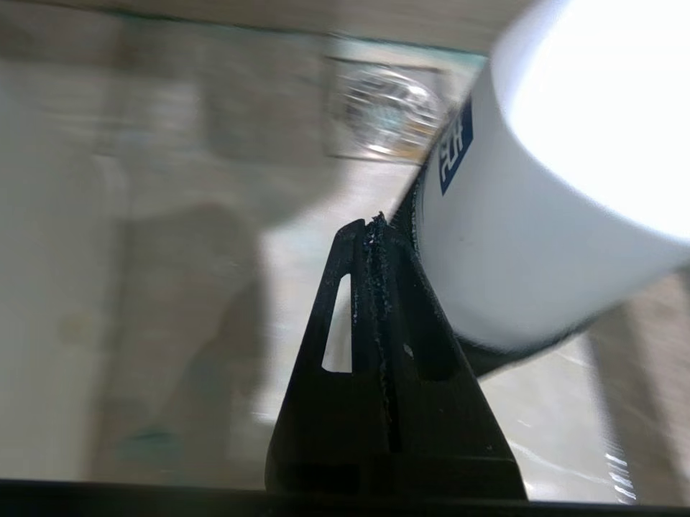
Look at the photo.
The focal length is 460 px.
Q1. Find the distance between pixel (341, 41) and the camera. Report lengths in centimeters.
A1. 45.4 centimeters

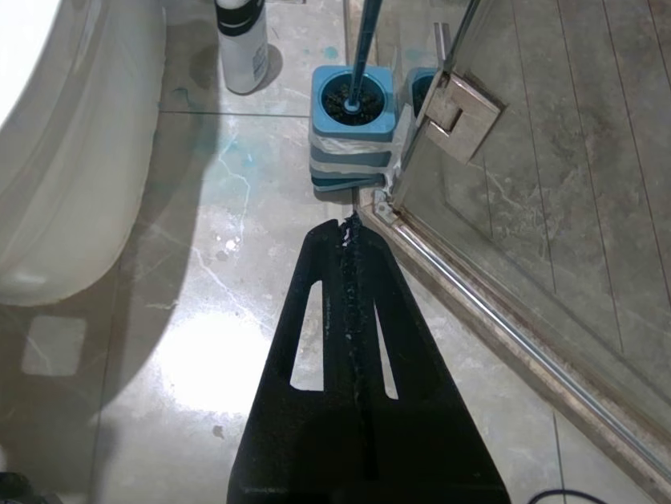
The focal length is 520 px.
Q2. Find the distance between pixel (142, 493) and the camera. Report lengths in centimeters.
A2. 59.9 centimeters

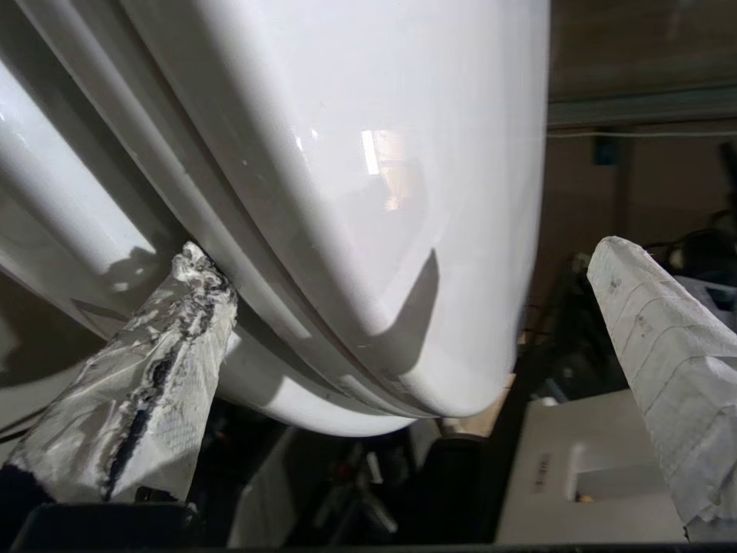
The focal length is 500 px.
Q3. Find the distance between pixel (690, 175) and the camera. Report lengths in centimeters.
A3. 128.6 centimeters

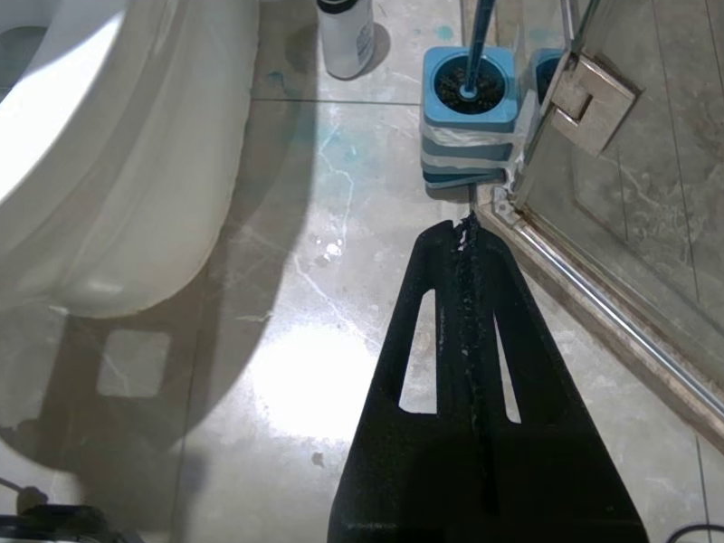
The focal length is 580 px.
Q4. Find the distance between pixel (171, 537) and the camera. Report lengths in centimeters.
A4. 63.7 centimeters

